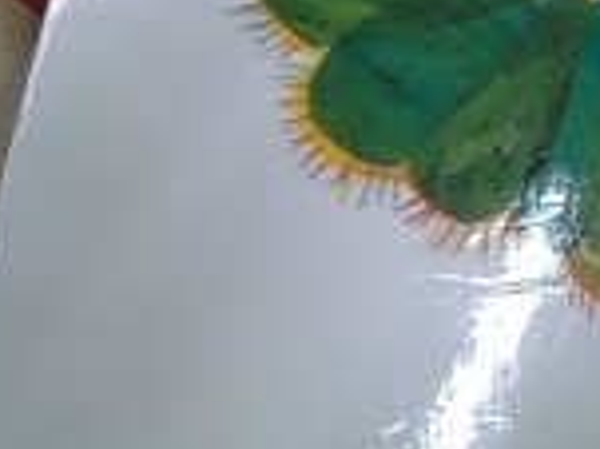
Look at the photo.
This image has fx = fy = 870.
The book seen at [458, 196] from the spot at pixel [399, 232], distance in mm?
8 mm.
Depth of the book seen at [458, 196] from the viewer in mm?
85 mm.
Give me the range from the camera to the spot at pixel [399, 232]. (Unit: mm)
82 mm.
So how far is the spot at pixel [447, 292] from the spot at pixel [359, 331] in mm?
10 mm.
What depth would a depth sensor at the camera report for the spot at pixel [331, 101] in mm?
86 mm.
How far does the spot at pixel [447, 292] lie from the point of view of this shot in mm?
81 mm.
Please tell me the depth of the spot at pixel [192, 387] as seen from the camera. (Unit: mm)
74 mm.
